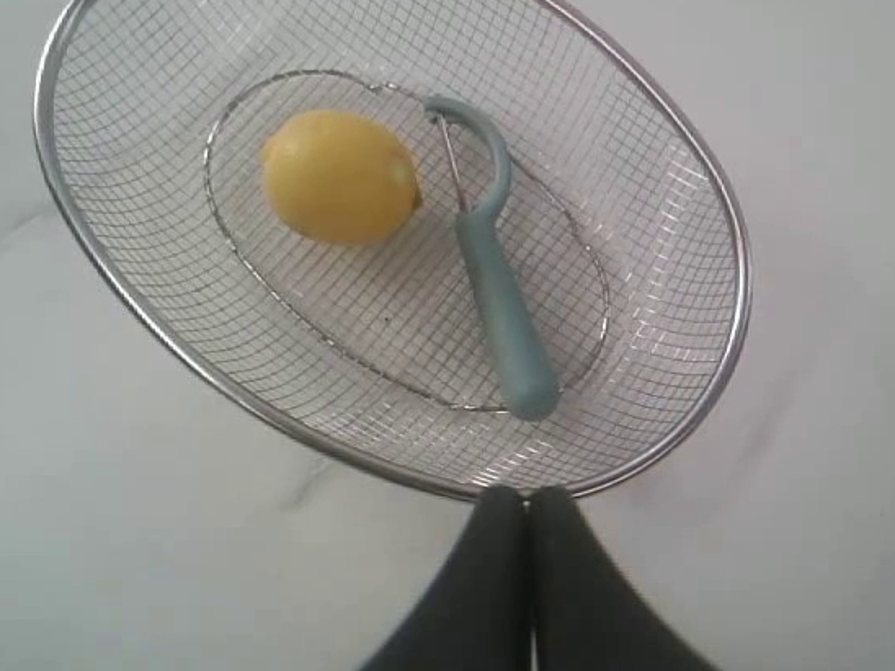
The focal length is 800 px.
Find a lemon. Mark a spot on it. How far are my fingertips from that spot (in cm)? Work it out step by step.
Where the fingertips would meet: pixel (523, 562), depth: about 12.0 cm
Lemon: pixel (338, 170), depth: about 32.1 cm
Forward = object depth - fingertip depth = 32.1 - 12.0 = 20.1 cm
Right of the fingertips: about -7.1 cm
Down from the fingertips: about -10.0 cm
Straight-line distance = sqrt(forward^2 + right^2 + down^2) = sqrt(20.1^2 + (-7.1)^2 + (-10.0)^2) = 23.5 cm
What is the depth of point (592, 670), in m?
0.072
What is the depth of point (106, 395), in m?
0.353
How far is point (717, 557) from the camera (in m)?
0.353
